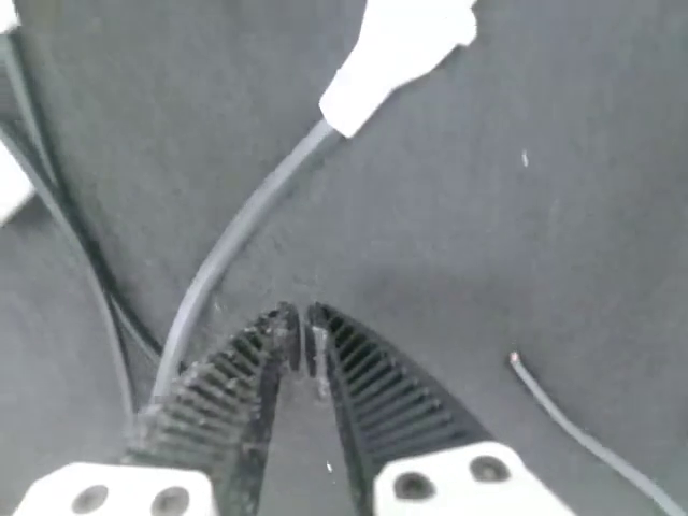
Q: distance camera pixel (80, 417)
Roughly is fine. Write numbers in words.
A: eighteen centimetres
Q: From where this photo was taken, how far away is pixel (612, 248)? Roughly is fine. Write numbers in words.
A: fifteen centimetres
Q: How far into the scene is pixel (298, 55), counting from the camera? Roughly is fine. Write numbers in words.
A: twelve centimetres
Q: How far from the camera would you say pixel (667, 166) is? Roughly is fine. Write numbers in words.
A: fourteen centimetres
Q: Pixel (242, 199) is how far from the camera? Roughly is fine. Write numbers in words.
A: fourteen centimetres
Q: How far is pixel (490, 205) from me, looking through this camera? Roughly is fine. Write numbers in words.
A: fourteen centimetres
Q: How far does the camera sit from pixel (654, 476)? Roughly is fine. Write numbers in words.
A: nineteen centimetres
